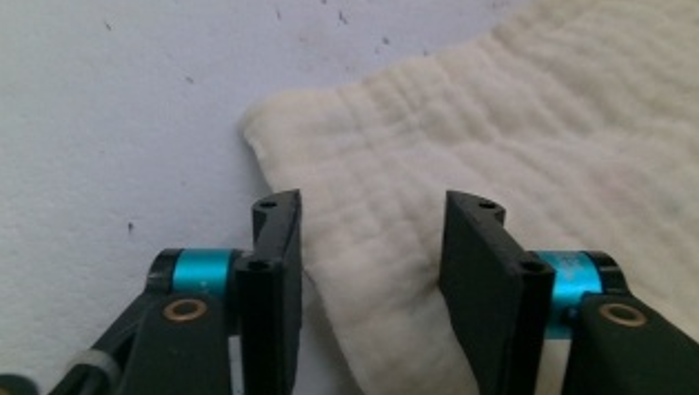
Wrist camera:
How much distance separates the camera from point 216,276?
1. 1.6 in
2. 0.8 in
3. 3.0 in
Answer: 3. 3.0 in
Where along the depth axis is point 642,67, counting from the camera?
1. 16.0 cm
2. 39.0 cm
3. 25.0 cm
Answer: 1. 16.0 cm
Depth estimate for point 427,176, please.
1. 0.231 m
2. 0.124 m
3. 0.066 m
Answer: 2. 0.124 m
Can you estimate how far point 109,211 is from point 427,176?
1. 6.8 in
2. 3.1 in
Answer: 2. 3.1 in
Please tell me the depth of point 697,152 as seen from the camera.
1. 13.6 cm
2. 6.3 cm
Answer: 1. 13.6 cm
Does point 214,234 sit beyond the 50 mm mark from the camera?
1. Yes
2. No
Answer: 1. Yes
